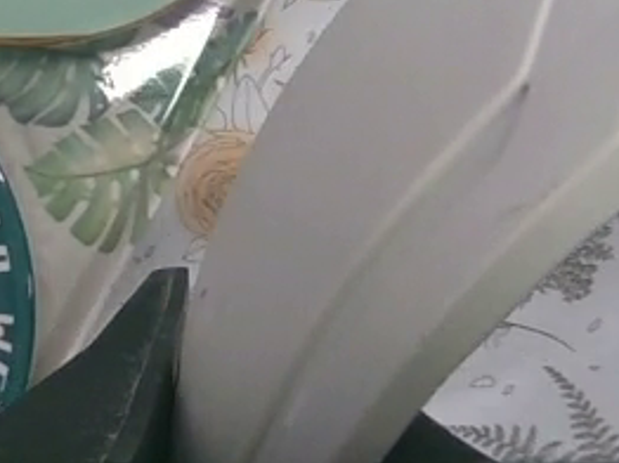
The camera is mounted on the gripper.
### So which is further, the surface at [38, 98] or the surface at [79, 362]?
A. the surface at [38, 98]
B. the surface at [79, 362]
A. the surface at [38, 98]

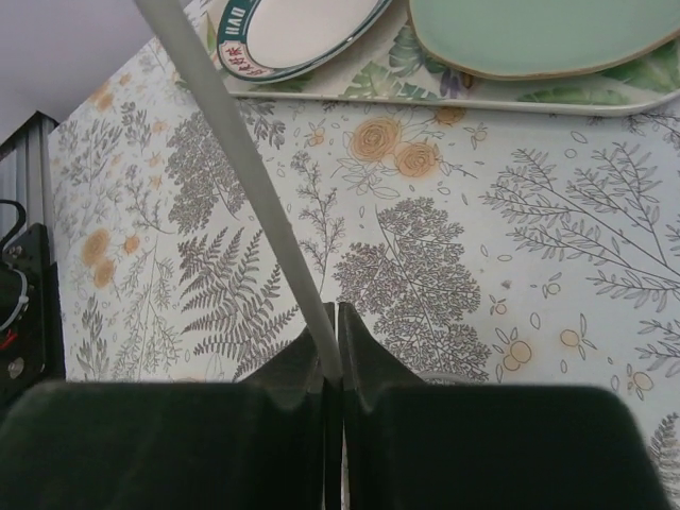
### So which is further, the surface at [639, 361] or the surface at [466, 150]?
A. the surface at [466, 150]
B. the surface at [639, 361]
A. the surface at [466, 150]

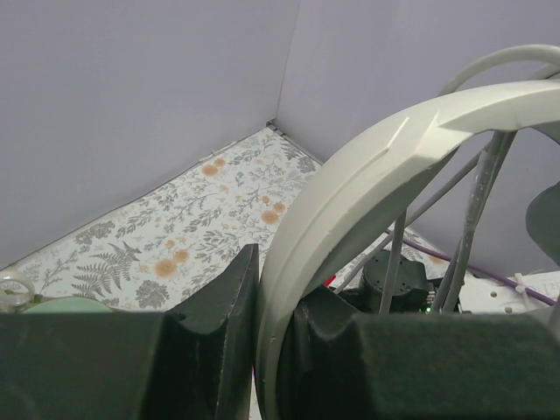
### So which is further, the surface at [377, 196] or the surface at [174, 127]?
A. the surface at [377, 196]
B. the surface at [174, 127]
B. the surface at [174, 127]

